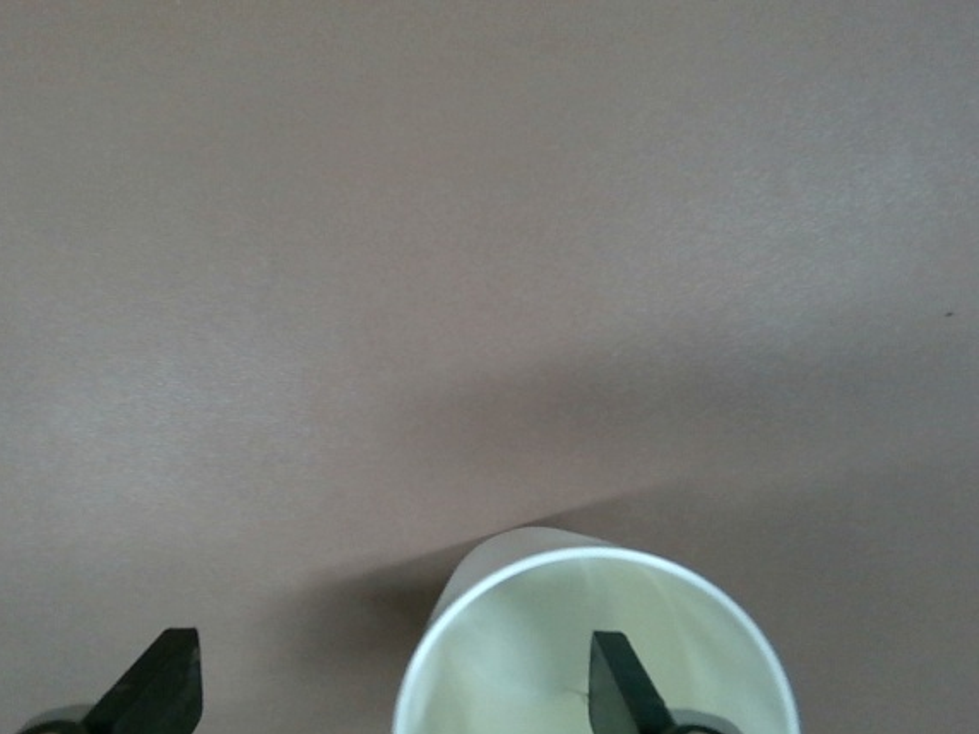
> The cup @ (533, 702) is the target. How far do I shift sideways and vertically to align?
right 3.9cm / down 2.7cm
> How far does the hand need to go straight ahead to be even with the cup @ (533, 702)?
~3.4cm
